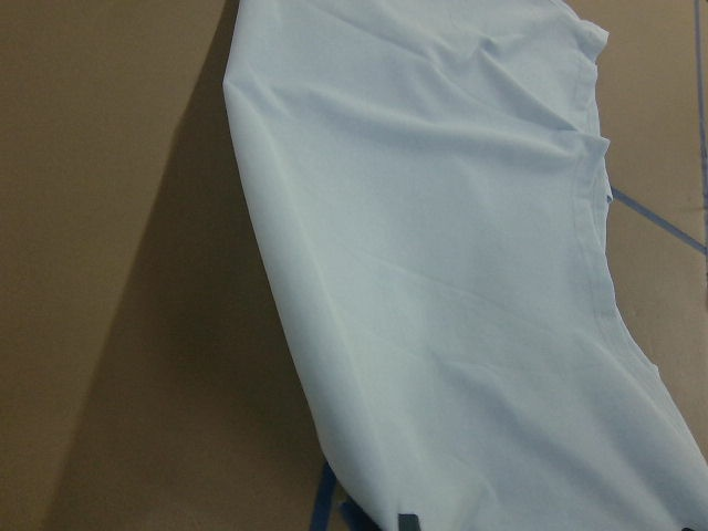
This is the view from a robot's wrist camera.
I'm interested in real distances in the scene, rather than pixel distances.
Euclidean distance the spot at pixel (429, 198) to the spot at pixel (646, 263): 25 cm
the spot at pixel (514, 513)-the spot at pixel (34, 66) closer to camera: The spot at pixel (34, 66)
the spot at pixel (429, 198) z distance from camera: 35 cm
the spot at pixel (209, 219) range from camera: 27 cm
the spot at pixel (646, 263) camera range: 47 cm
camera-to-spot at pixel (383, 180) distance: 34 cm
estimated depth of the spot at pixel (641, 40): 57 cm
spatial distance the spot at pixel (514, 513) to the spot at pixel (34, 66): 36 cm
